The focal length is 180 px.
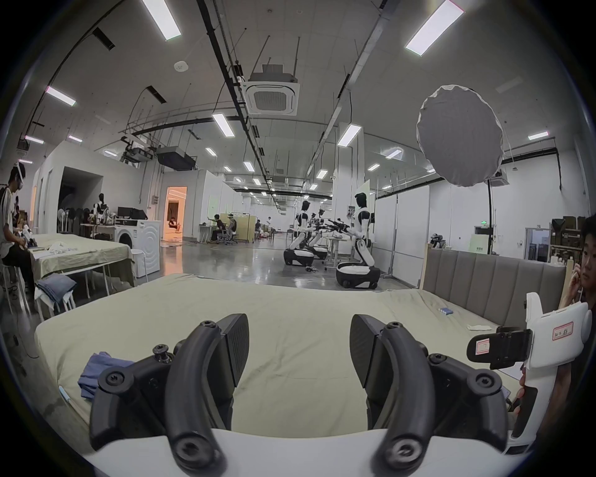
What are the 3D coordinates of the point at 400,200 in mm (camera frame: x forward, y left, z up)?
(3220, -2116, 805)

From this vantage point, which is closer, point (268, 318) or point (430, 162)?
point (268, 318)

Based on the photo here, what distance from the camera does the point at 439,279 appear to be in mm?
993

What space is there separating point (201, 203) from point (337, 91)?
257.18 inches

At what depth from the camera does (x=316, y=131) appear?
654.7 cm

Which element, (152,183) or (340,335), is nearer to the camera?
(340,335)

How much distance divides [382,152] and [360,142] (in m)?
1.606

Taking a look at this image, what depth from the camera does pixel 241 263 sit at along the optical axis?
4022 millimetres

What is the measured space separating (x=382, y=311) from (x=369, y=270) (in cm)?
191.8

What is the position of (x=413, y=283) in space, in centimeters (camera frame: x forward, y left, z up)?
(264.2, -202.9, -77.0)

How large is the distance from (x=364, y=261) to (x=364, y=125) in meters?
6.019

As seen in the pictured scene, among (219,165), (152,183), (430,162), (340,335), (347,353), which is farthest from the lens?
(219,165)

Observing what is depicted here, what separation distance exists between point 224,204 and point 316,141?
5153 millimetres

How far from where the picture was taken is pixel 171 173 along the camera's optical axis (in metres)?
6.253

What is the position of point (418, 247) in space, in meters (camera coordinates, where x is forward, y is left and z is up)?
(2.583, -2.075, -0.145)

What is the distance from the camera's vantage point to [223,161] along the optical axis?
793.6cm

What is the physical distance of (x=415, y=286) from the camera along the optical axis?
256.9 cm

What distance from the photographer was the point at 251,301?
0.857m

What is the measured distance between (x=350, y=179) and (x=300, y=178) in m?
3.216

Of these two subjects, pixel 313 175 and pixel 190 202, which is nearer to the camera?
pixel 190 202

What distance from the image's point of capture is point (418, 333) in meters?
0.565

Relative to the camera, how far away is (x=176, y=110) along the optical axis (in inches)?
174.09

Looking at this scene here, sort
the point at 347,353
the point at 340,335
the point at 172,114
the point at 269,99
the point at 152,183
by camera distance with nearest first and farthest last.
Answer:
the point at 347,353 → the point at 340,335 → the point at 269,99 → the point at 172,114 → the point at 152,183
